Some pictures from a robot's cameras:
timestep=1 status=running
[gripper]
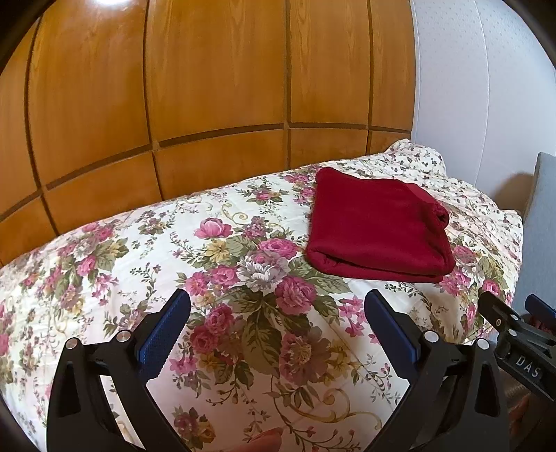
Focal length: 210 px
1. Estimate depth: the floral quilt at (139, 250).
The depth is 0.307 m.
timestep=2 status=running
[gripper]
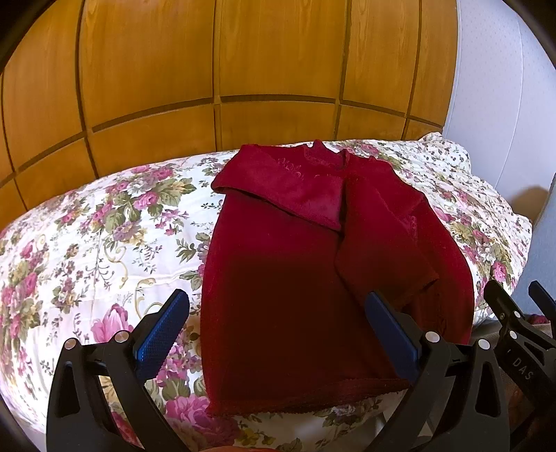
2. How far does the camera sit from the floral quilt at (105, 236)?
It's roughly 0.265 m from the lens.
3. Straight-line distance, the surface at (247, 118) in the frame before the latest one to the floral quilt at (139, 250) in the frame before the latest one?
approx 0.427 m
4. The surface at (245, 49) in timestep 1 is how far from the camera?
0.404 m or so.
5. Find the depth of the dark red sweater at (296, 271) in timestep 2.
The camera is 0.212 m from the dark red sweater at (296, 271) in timestep 2.
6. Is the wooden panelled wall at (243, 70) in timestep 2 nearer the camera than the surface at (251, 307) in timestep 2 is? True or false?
False.
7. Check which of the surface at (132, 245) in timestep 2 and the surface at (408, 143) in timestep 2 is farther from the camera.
The surface at (408, 143) in timestep 2 is more distant.
